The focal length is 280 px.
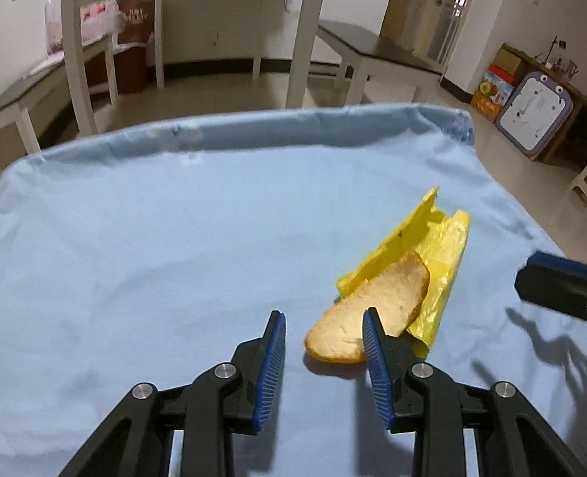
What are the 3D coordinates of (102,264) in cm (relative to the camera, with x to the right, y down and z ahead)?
(-12.1, 1.5, 14.8)

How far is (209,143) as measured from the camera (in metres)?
0.22

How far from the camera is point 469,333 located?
0.14 meters

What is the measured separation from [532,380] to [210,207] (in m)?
0.24

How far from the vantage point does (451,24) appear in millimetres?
1995

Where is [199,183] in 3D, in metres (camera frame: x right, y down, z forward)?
(-0.070, -0.041, 0.199)

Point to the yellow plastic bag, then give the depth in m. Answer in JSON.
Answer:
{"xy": [442, 241], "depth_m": 0.154}

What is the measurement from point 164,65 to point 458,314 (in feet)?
6.32

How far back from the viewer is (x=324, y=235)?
0.18 metres

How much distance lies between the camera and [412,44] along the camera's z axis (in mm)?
2529

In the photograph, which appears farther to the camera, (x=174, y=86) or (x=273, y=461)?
(x=174, y=86)

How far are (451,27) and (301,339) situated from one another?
334.6 centimetres

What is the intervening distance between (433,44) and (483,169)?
325.9cm

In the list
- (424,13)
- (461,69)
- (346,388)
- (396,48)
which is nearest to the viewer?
(346,388)

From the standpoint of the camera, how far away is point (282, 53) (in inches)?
61.27

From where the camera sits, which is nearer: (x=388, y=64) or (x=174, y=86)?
(x=388, y=64)

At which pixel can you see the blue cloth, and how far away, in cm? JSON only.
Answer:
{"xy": [139, 241], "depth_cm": 16.2}

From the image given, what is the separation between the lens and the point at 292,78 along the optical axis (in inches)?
26.09

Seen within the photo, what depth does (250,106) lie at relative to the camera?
1.30m
